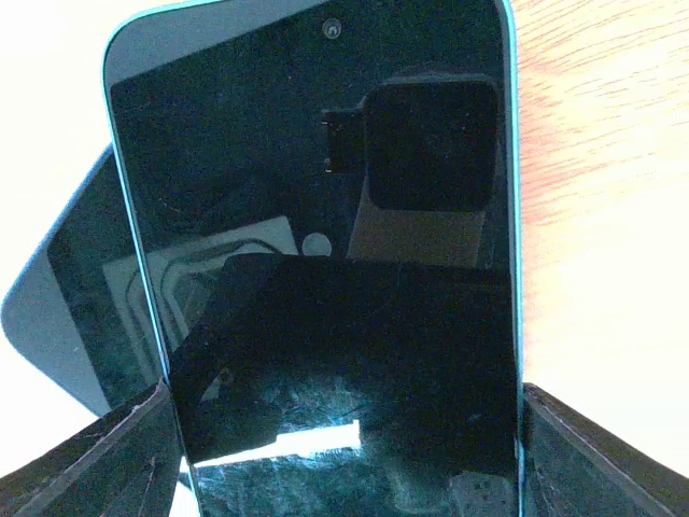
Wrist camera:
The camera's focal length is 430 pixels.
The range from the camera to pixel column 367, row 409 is 3.3 inches.
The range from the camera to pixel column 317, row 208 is 3.0 inches.
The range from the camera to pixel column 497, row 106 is 2.8 inches.
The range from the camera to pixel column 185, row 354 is 3.3 inches.
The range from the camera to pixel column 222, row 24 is 2.8 inches.
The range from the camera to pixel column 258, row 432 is 3.4 inches.
